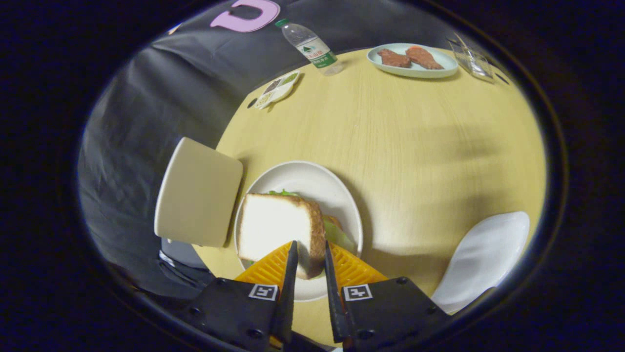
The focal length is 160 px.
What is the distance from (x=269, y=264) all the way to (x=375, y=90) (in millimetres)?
325

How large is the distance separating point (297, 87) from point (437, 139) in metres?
0.39

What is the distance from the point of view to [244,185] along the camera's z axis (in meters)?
0.33

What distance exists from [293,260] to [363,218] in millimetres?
101

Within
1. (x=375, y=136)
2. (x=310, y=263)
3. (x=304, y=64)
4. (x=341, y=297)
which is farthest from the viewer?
(x=304, y=64)

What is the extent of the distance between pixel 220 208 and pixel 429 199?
35.5cm

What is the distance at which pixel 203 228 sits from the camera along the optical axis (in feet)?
0.81

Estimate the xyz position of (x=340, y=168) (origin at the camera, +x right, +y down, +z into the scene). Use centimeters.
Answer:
(3.2, -2.2, 21.6)

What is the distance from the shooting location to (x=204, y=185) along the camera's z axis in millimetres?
254

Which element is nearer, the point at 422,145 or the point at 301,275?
the point at 301,275

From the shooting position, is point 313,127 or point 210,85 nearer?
point 313,127

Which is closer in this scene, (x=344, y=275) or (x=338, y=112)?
(x=344, y=275)

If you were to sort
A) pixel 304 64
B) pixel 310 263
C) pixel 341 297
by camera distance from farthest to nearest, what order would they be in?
pixel 304 64, pixel 310 263, pixel 341 297

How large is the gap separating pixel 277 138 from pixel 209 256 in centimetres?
41.0

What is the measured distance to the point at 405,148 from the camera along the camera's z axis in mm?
176

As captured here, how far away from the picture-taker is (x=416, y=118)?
17.8cm

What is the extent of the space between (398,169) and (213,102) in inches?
35.12

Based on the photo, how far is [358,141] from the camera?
0.708 ft

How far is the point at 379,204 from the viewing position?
17.2 cm

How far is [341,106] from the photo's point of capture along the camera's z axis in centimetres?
25.9

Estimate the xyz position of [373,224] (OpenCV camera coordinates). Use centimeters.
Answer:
(6.4, 5.4, 16.7)

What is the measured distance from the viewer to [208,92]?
552mm

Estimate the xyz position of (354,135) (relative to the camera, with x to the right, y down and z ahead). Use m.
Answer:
(0.056, -0.080, 0.223)
